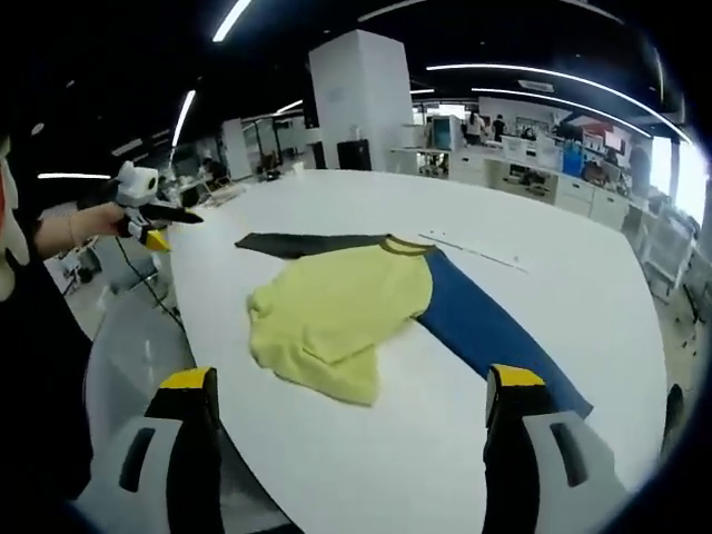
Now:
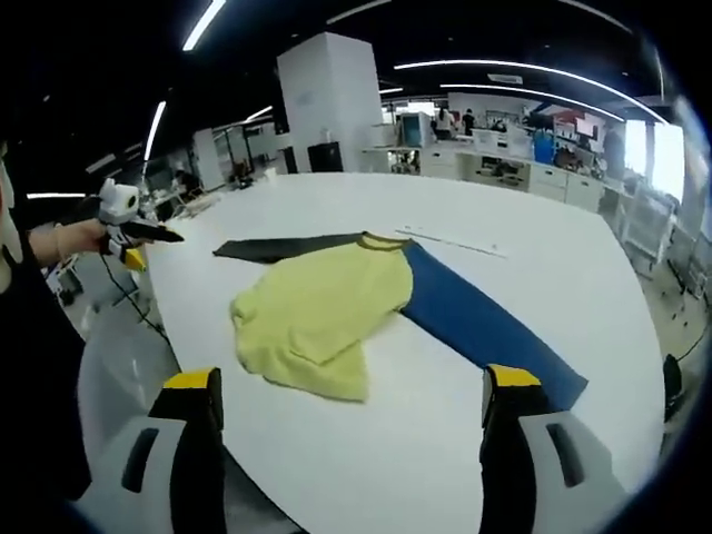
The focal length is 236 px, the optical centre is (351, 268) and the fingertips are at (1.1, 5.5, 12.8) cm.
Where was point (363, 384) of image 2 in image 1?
[374, 389]
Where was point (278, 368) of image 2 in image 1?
[290, 365]
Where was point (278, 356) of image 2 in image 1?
[291, 353]
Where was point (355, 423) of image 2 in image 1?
[362, 425]
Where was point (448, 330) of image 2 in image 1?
[462, 342]
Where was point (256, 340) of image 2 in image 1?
[270, 336]
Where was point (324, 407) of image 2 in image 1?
[332, 408]
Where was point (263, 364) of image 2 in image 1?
[274, 359]
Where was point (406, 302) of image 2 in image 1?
[424, 309]
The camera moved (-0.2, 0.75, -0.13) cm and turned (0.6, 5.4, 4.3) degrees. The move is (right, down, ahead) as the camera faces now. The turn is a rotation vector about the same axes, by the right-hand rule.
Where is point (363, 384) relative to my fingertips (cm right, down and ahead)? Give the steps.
In image 1: (374, 389)
Lens distortion: small
With the camera's turn undone = (374, 389) rotated by (-0.6, -5.4, -4.3) degrees = (361, 390)
Shift in y = 390 − 384 = 6 px, too small to triangulate
Estimated depth ≈ 25.7 cm
Right of the camera ≈ 1.4 cm
Down from the camera ≈ 13.8 cm
Offset = (right, down, depth) − fingertips = (1.4, 13.8, 25.7) − (1.1, 5.5, 12.8) = (0.3, 8.3, 12.9) cm
If I closed now, would that point be between the fingertips? no
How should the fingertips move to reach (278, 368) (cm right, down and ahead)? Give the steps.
In image 1: (290, 365)
Lens distortion: small
With the camera's turn undone = (290, 365) rotated by (-0.6, -5.4, -4.3) degrees = (273, 376)
Shift in y = 376 − 368 = 8 px, too small to triangulate
Estimated depth ≈ 28.8 cm
Right of the camera ≈ -9.9 cm
Down from the camera ≈ 13.6 cm
Offset = (right, down, depth) − fingertips = (-9.9, 13.6, 28.8) − (1.1, 5.5, 12.8) = (-11.0, 8.1, 16.0) cm
If I closed now, would that point be between the fingertips? no
